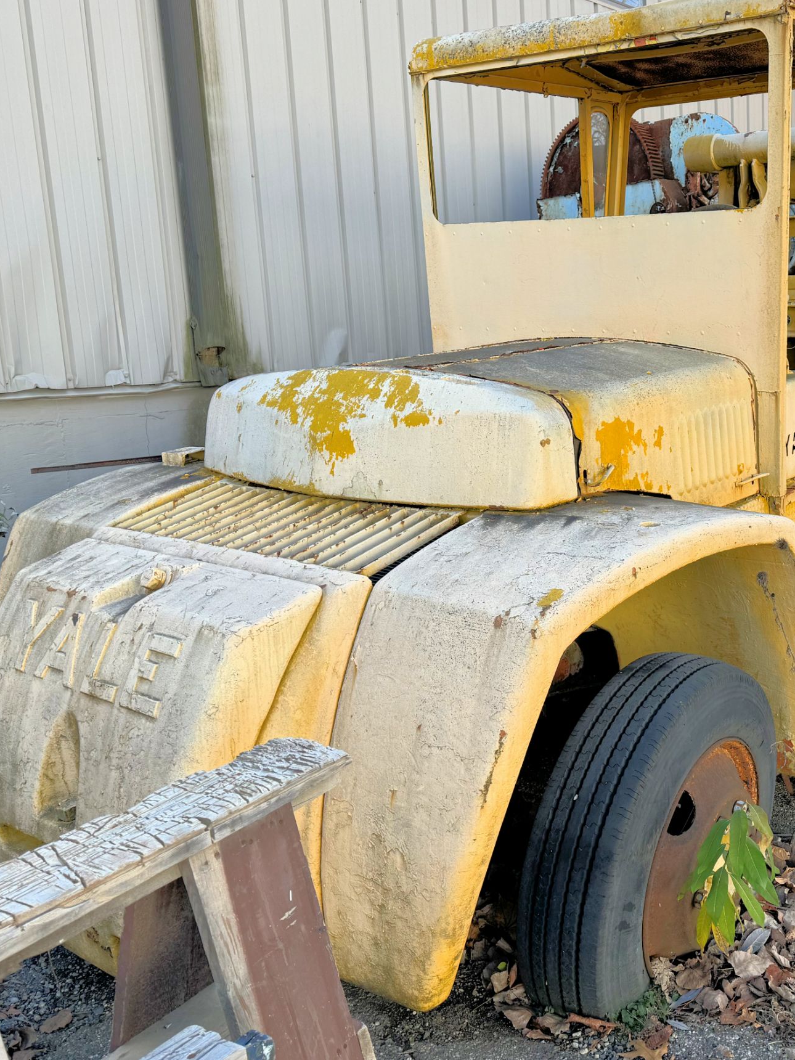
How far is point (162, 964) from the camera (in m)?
1.570
